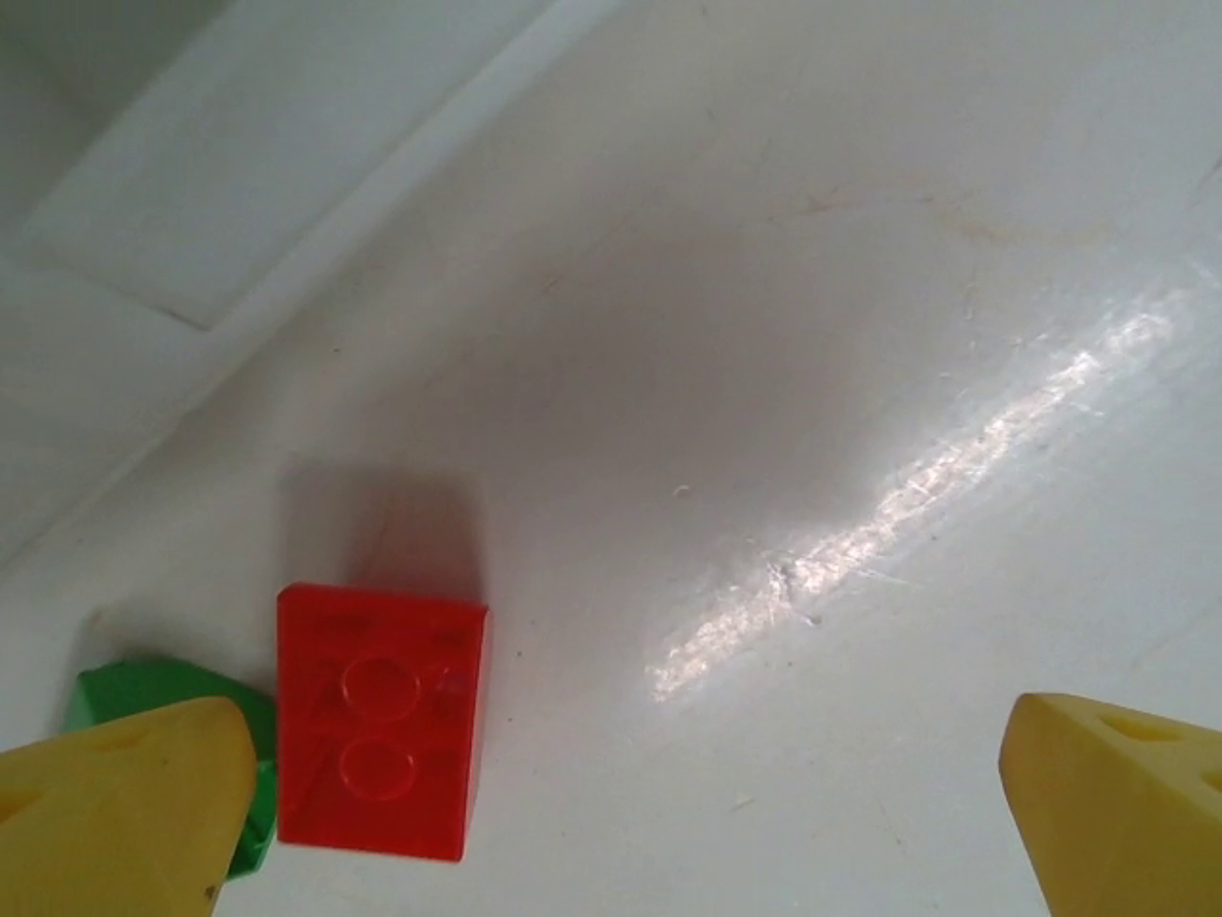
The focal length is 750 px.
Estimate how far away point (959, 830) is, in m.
0.16
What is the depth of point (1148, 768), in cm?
7.0
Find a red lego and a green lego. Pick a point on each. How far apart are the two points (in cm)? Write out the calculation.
Red lego: at (377, 723), depth: about 12.1 cm
Green lego: at (121, 694), depth: about 13.2 cm
Difference in the image plane: about 4.9 cm
Depth difference = 13.2 - 12.1 = 1.1 cm
Total distance = sqrt(difference in the image plane^2 + depth difference^2) = sqrt(4.9^2 + 1.1^2) = 5.0 cm
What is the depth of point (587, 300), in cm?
12.4
